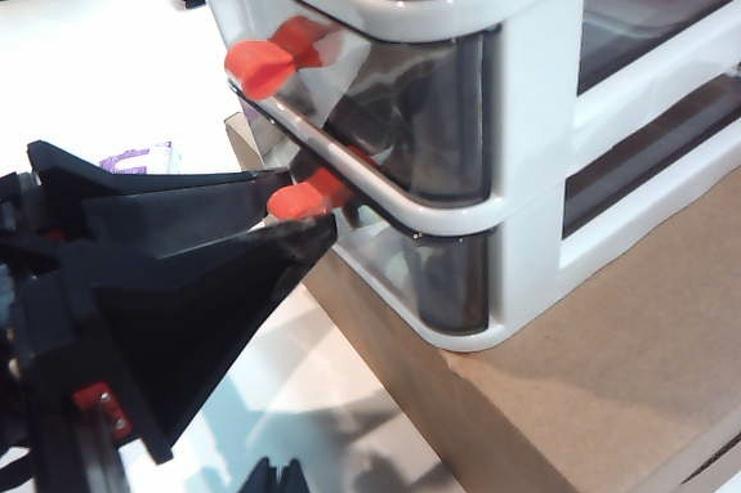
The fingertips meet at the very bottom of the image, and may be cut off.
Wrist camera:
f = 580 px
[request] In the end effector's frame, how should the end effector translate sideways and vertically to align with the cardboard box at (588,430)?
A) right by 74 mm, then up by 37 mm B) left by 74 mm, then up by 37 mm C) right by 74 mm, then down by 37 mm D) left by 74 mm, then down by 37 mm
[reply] C)
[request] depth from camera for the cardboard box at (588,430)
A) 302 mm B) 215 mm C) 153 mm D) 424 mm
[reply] C)
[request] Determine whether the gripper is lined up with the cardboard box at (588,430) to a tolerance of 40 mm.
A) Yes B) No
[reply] B)
